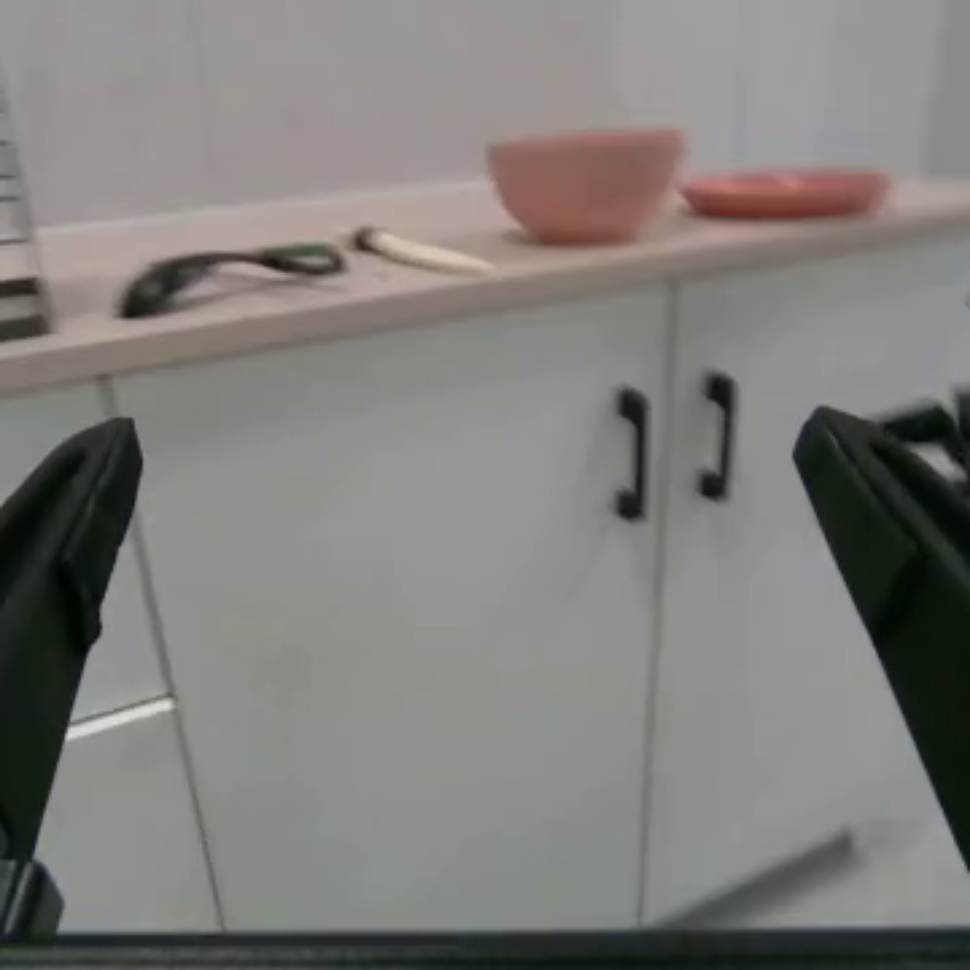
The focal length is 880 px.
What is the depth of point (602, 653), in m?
0.742
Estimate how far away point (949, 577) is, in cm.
10.0
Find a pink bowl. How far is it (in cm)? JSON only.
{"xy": [580, 179], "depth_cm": 62.1}
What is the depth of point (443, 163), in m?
1.165
